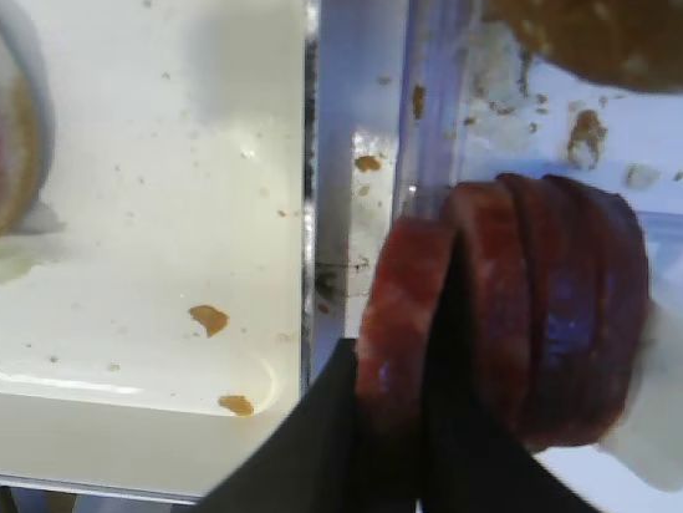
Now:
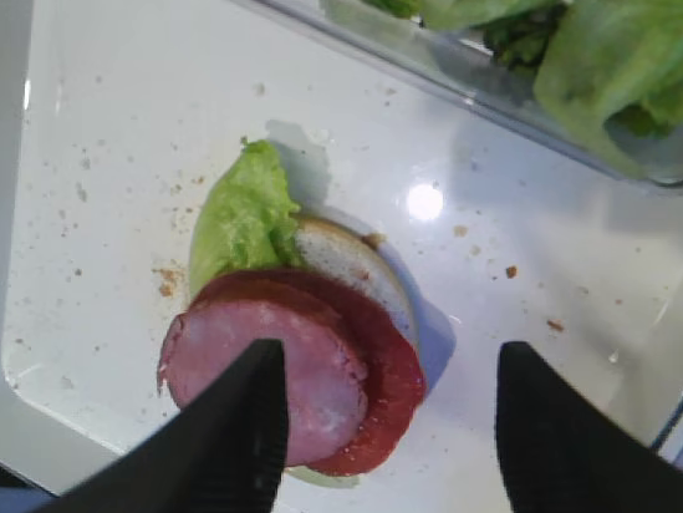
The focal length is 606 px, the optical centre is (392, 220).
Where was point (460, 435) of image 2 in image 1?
[147, 152]
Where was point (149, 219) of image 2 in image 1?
out of view
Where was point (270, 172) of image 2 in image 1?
out of view
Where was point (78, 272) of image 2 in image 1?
out of view
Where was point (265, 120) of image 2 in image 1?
out of view
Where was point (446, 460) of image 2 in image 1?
[147, 196]
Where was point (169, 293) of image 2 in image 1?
out of view
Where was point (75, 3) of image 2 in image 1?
out of view
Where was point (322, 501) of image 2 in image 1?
[41, 321]
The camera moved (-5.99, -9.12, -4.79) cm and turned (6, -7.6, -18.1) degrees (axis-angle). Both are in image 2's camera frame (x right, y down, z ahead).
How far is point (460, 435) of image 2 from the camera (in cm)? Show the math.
Match in image 1: (147, 152)
Lens distortion: small
Without the rotation = (147, 152) rotated by (-6, 7.6, 18.1) degrees = (259, 160)
Shift in y = 160 − 435 = -275 px
Pixels from centre = 160 − 220 = -60 px
Depth = (focal length × move down − pixels from centre × move ahead) ÷ shift = (606 × (-9.12) − (-60) × (-4.79)) ÷ (-275) = (-5526.72 − 287.4) ÷ (-275) = -5814.12 ÷ (-275) = 21.1 cm
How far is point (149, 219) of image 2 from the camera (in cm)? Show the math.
Match in image 1: out of view, so can't triangulate
Depth ≈ 22.6 cm
